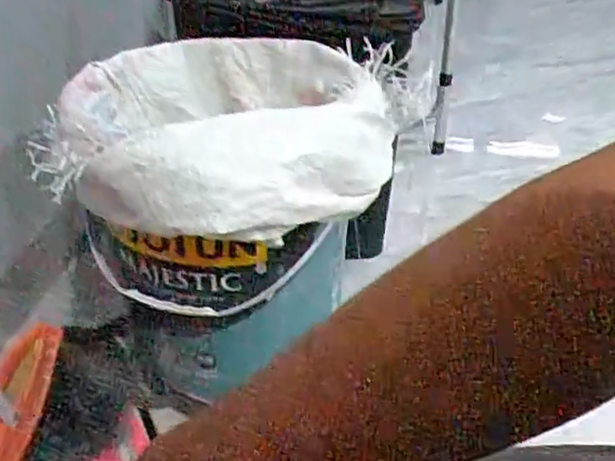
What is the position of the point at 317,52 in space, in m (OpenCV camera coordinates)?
(0.011, -0.206, 0.756)

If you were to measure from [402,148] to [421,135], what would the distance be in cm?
5.8

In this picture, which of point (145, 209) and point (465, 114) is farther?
point (465, 114)

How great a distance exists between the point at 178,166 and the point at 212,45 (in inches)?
11.59

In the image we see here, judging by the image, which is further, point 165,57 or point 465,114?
point 465,114

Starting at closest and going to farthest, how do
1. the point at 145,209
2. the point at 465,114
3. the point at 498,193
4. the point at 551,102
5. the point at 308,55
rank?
1. the point at 145,209
2. the point at 308,55
3. the point at 498,193
4. the point at 465,114
5. the point at 551,102

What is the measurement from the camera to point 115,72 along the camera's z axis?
2.396ft

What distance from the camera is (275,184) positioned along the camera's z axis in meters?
0.556

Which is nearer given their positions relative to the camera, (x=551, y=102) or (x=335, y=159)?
(x=335, y=159)

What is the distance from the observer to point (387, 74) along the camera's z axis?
27.37 inches

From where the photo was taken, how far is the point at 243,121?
0.574m

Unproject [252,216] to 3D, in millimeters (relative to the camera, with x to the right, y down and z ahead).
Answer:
(-47, -12, 553)

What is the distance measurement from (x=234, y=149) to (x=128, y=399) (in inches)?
14.43

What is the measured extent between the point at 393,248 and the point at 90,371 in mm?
581

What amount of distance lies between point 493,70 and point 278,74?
44.13 inches

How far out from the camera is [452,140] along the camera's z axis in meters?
1.384

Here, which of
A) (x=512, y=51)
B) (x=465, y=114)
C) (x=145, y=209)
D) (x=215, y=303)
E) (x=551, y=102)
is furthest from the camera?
(x=512, y=51)

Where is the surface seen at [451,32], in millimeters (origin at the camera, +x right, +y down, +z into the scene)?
(397, -544, 1798)

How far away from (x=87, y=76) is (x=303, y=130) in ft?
0.897

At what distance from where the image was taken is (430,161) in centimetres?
129.3

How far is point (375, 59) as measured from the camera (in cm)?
67.6

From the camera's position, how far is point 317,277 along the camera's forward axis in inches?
40.22

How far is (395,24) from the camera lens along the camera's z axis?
0.821 m
